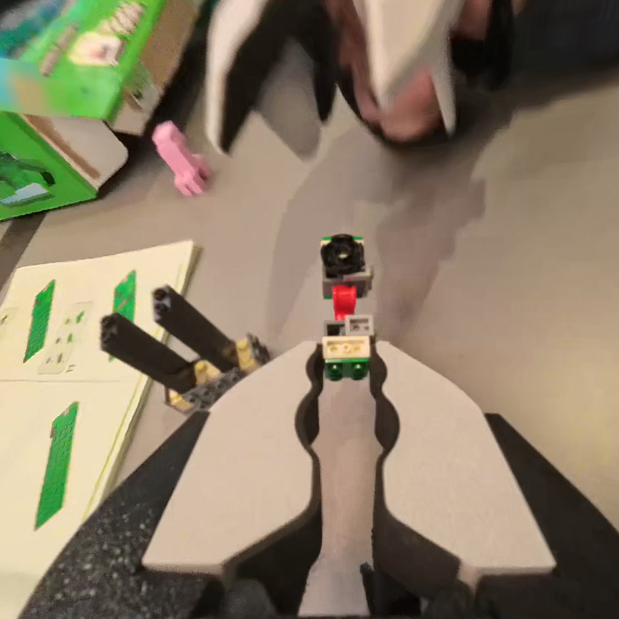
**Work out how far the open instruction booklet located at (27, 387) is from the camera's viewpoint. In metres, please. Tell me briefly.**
Depth: 0.266 m.

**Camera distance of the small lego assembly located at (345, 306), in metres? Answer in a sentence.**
The camera is 0.142 m from the small lego assembly located at (345, 306).

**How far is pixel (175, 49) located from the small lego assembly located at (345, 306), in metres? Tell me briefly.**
0.319 m or so.

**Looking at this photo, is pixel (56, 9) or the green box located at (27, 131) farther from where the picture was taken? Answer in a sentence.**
That would be pixel (56, 9).

